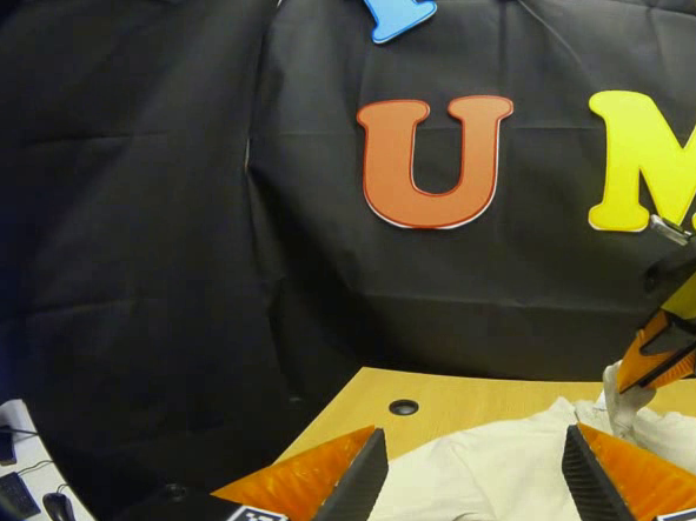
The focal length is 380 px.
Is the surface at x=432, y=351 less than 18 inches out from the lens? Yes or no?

No

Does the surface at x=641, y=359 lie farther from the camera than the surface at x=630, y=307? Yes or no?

No

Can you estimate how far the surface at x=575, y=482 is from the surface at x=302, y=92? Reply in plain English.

35.4 inches

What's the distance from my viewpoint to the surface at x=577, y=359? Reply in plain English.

It's roughly 23.3 inches from the lens.

